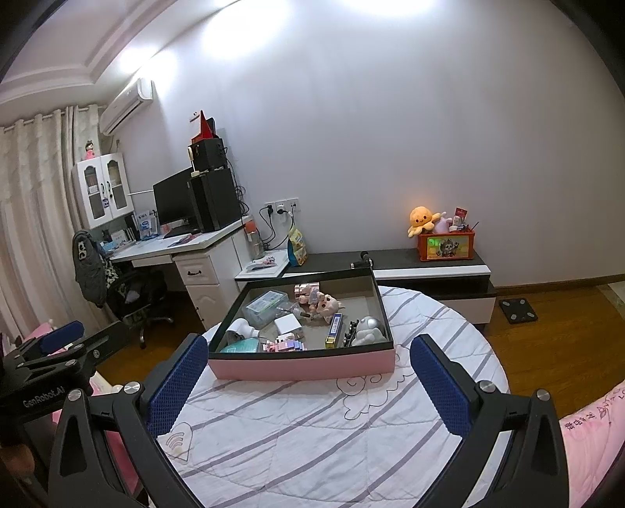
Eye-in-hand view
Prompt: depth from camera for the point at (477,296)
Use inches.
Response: 40.4

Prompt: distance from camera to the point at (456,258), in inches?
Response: 46.0

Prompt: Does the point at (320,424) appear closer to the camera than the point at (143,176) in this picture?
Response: Yes.

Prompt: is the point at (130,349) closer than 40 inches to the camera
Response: No.

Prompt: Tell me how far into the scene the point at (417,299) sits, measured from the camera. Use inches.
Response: 17.4

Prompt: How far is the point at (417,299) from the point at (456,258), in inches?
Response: 37.7

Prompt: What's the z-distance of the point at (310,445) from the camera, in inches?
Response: 8.9

